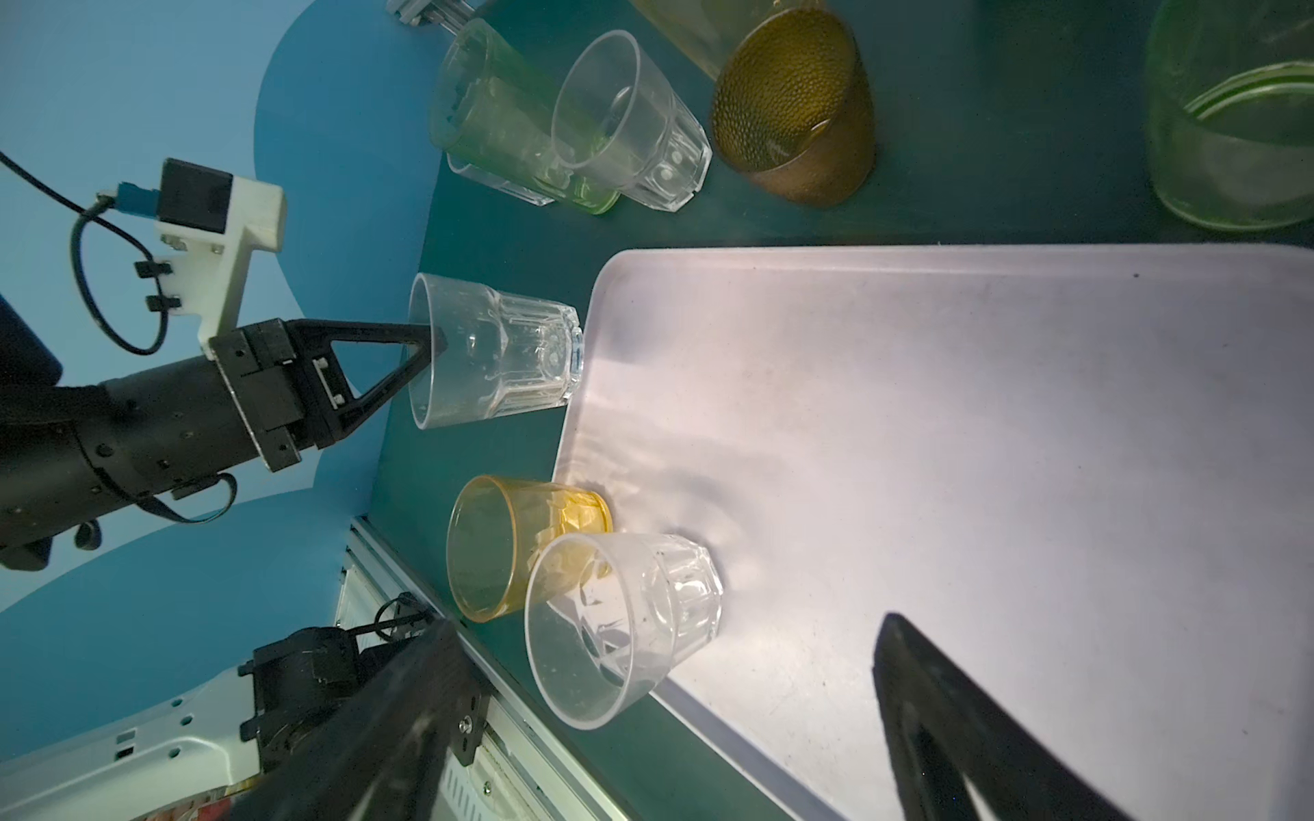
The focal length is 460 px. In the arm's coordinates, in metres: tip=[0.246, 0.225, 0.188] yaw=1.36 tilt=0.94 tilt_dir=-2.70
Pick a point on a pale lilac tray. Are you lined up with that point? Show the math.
Pale lilac tray: pixel (924, 427)
Going straight down, the gripper lands at: (888, 571)
Error right in the image ≈ 0.023 m
Error up in the image ≈ 0.064 m
Image right, in the arm's axes = (cos(yaw), sin(yaw)) = (cos(1.36), sin(1.36)) = (0.209, 0.978)
Image up, in the arm's axes = (-sin(yaw), cos(yaw)) = (-0.978, 0.209)
Move = error right × image right + error up × image up = 0.023 × (0.209, 0.978) + 0.064 × (-0.978, 0.209) = (-0.058, 0.036) m
Target = tip + move = (0.246, 0.225) + (-0.058, 0.036) = (0.188, 0.261) m
Distance to move = √((-0.058)² + 0.036²) = 0.068 m
Lined up (within 0.02 m)? 0.068 ≥ 0.02, so no
